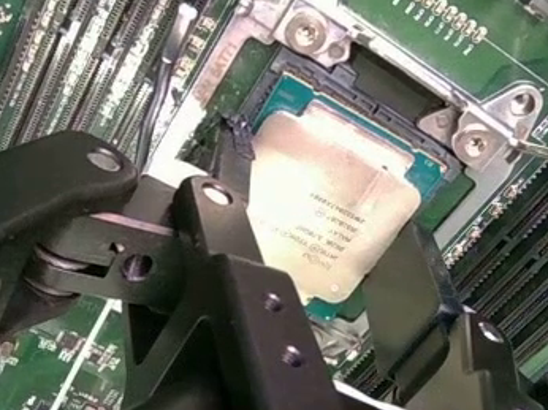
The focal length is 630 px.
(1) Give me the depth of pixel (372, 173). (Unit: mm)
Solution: 147 millimetres.
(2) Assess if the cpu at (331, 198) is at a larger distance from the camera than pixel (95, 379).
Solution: No.
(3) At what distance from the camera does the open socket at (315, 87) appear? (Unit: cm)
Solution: 14.4 centimetres.
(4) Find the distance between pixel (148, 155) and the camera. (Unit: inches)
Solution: 6.1 inches.
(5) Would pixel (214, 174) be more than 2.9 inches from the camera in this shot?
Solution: Yes.
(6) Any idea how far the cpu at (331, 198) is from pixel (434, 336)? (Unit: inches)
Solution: 1.7 inches.
